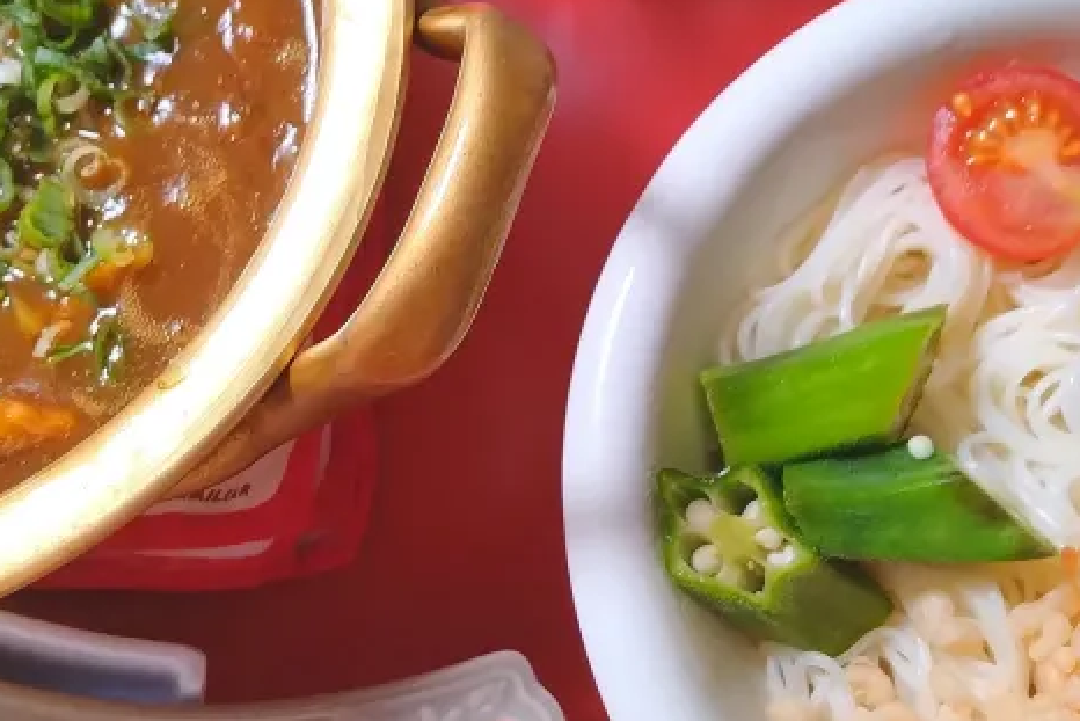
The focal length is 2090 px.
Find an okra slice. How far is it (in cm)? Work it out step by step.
Pixel: (902, 511)
Edges: (782, 488), (1046, 543)
Size in the image = sqrt((1046 - 782)^2 + (543 - 488)^2) = 270 px
Real size: about 4.0 cm
Distance = focal length * real size / size in the image = 2090 * 4.0 / 270 = 31.0 cm
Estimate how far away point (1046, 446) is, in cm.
33.0
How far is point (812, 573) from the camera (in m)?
0.313
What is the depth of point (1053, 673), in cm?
30.2
